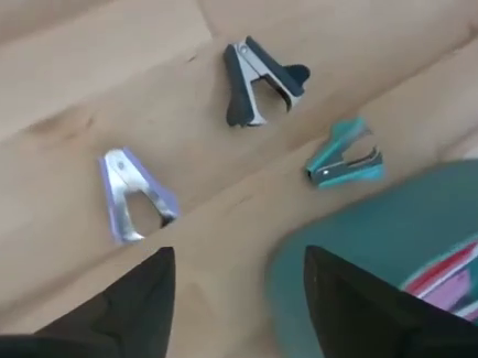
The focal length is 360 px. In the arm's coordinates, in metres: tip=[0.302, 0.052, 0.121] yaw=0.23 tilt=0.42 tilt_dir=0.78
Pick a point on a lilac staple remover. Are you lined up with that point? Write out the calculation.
Lilac staple remover: at (123, 176)
Where the gripper would land: (158, 205)
Offset right in the image ≈ -0.018 m
Offset up in the image ≈ 0.018 m
Image right, in the arm's axes = (cos(yaw), sin(yaw)) = (cos(0.23), sin(0.23)) = (0.974, 0.228)
Image up, in the arm's axes = (-sin(yaw), cos(yaw)) = (-0.228, 0.974)
Move = offset right × image right + offset up × image up = -0.018 × (0.974, 0.228) + 0.018 × (-0.228, 0.974) = (-0.022, 0.013) m
New position = tip + move = (0.302, 0.052) + (-0.022, 0.013) = (0.280, 0.065) m
Distance to move = √((-0.022)² + 0.013²) = 0.026 m
Lined up (within 0.02 m)? 0.026 ≥ 0.02, so no
